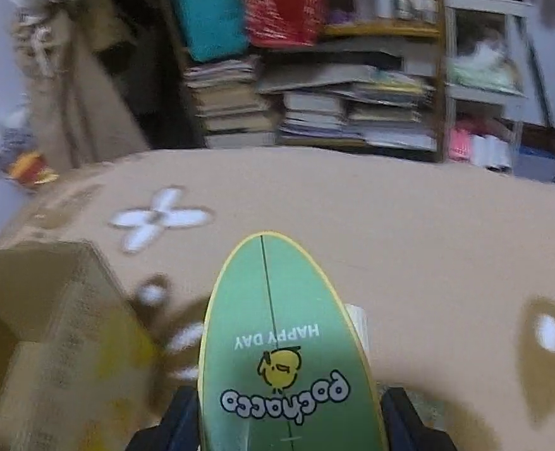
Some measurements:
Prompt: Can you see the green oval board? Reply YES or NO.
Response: YES

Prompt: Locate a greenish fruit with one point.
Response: not visible

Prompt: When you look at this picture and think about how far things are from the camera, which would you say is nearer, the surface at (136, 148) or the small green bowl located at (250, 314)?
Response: not in frame

